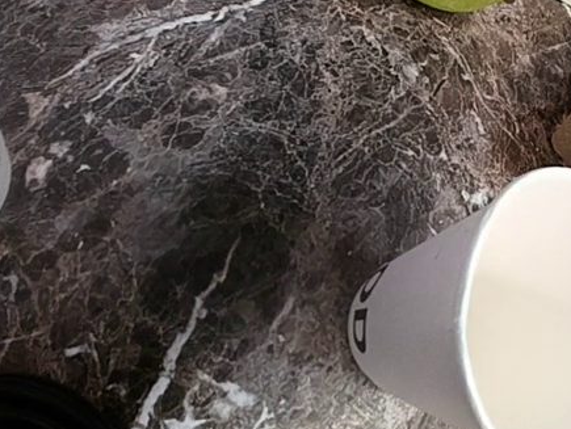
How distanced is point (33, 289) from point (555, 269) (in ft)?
0.68

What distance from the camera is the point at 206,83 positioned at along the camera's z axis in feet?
0.70

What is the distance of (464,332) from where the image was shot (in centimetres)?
9.2

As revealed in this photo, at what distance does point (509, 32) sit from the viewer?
0.28m

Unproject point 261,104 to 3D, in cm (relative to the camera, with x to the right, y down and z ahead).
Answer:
(-1.1, -5.4, 21.7)

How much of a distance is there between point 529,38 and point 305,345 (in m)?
0.27

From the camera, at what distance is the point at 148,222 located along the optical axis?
0.19 metres

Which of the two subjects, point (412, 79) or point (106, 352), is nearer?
point (106, 352)

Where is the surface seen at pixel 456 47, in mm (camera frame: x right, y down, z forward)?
(107, -106, 257)

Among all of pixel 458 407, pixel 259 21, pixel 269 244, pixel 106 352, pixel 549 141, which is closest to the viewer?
pixel 458 407

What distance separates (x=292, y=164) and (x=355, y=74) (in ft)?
0.22

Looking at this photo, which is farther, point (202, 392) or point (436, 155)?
point (436, 155)

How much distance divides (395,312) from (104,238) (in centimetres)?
12.5

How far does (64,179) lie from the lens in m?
0.19

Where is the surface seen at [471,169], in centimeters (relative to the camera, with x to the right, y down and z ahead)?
(10.4, -2.6, 23.7)

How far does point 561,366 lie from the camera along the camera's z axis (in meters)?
0.13

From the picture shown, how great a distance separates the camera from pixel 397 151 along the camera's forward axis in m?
0.23

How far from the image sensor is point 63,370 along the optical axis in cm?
16.8

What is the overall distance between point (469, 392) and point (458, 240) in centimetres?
3.9

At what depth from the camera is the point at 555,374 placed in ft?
0.41

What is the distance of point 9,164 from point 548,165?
30.1 centimetres

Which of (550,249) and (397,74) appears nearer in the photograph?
(550,249)

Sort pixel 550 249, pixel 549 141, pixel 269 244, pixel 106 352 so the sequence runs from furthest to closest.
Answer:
pixel 549 141
pixel 269 244
pixel 106 352
pixel 550 249
